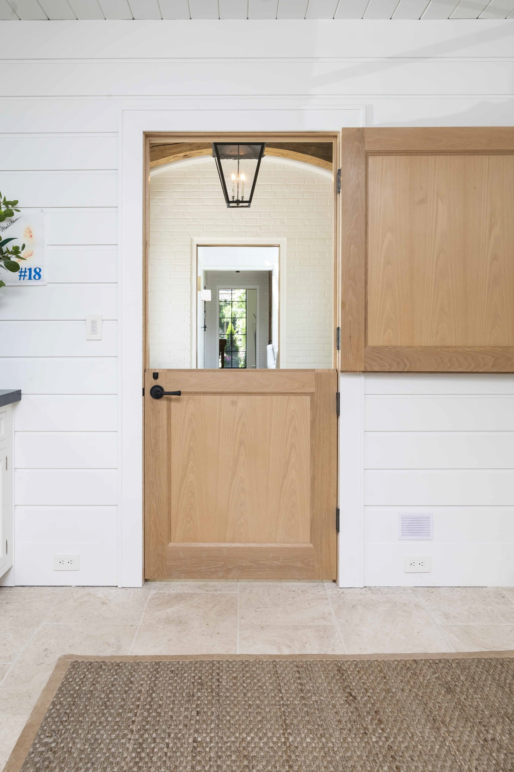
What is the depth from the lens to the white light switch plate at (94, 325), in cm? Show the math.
Opposite edges: (94, 314), (94, 340)
True size parallel to the image plane ≈ 12.3 cm
Apparent size = 340 - 314 = 26 px
Focal length ≈ 500 px
Depth = focal length × true size / apparent size = 500 × 12.3 / 26 = 236.5 cm
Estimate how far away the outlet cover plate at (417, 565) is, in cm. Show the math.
Opposite edges: (404, 564), (431, 564)
True size parallel to the image plane ≈ 13.0 cm
Apparent size = 431 - 404 = 27 px
Depth = focal length × true size / apparent size = 500 × 13.0 / 27 = 240.7 cm
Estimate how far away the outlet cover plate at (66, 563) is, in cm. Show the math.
Opposite edges: (53, 562), (79, 562)
True size parallel to the image plane ≈ 12.2 cm
Apparent size = 79 - 53 = 26 px
Depth = focal length × true size / apparent size = 500 × 12.2 / 26 = 234.6 cm
